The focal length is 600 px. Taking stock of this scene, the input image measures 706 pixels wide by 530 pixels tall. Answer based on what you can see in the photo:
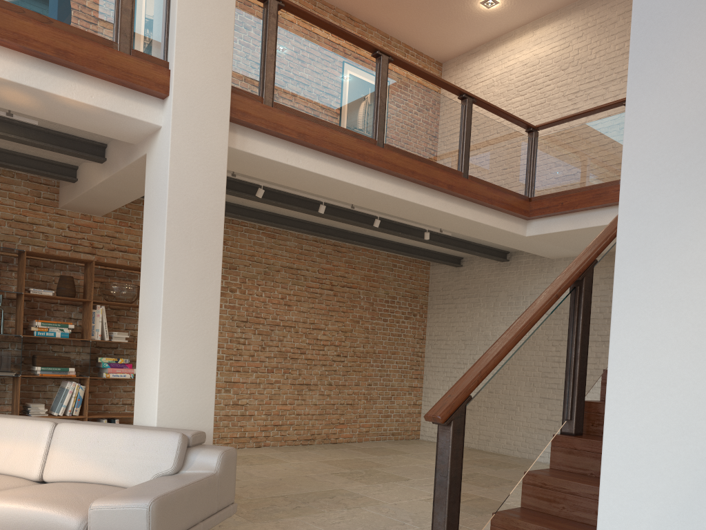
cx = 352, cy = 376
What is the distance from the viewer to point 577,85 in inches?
324

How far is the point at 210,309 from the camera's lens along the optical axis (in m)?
4.46

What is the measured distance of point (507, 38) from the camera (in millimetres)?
9144

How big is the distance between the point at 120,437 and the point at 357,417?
5.82m

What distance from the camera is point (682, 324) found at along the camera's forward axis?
5.08 ft

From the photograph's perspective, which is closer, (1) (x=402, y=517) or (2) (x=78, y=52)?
(2) (x=78, y=52)

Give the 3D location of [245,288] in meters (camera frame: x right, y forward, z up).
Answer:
(-1.43, 8.04, 1.19)

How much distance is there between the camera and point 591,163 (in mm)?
6497

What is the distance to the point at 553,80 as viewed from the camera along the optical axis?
8519mm

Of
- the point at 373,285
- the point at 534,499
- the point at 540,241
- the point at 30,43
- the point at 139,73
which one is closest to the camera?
the point at 534,499

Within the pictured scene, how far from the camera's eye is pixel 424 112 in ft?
19.4

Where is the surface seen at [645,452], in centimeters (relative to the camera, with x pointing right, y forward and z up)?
(78, 161, -20)

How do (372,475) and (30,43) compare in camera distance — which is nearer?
(30,43)

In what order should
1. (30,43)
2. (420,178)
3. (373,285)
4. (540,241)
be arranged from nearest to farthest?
(30,43), (420,178), (540,241), (373,285)

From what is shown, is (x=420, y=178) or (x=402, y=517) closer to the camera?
(x=402, y=517)

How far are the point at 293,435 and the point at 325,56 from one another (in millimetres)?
5054

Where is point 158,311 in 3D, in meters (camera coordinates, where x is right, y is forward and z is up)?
(-1.38, 4.27, 0.47)

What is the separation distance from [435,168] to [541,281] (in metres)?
3.29

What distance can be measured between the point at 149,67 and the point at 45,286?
326 cm

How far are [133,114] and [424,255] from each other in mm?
5657

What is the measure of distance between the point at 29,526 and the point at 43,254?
13.1 feet

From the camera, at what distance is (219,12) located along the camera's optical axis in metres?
4.38

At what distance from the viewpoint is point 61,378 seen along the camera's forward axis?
6.65 meters
